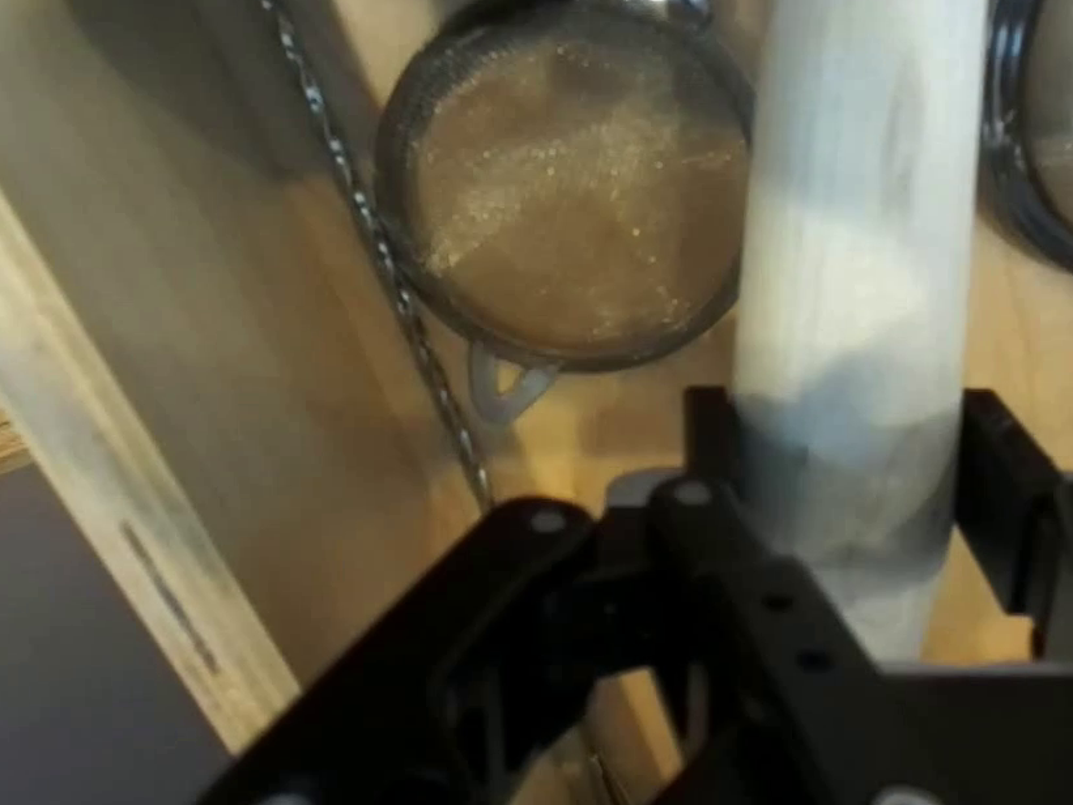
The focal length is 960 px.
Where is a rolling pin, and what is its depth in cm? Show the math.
Location: (872, 222)
Opposite edges: (744, 253), (969, 268)
Apparent span = sqrt((969 - 744)^2 + (268 - 253)^2) = 225 px
Physical span: about 3.5 cm
Depth = focal length * physical span / apparent span = 960 * 3.5 / 225 = 14.9 cm
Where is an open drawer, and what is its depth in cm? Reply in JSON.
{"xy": [17, 316], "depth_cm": 9.7}
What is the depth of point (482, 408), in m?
0.201
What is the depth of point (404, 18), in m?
0.172
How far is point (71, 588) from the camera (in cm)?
52.0
